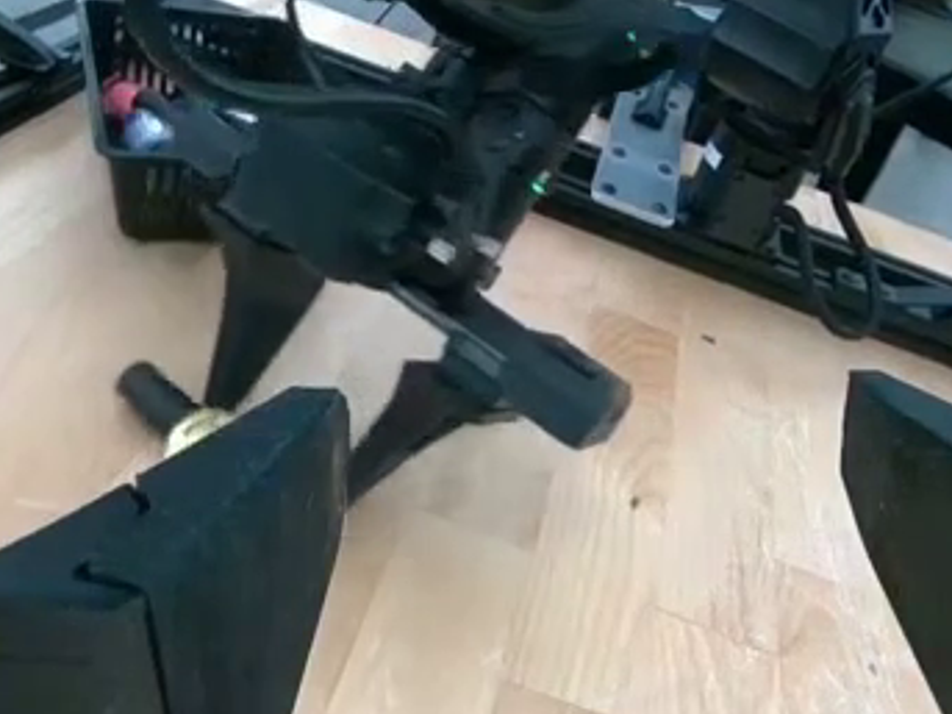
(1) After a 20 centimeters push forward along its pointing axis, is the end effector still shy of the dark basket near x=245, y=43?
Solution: yes
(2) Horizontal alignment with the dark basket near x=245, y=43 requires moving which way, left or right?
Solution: left
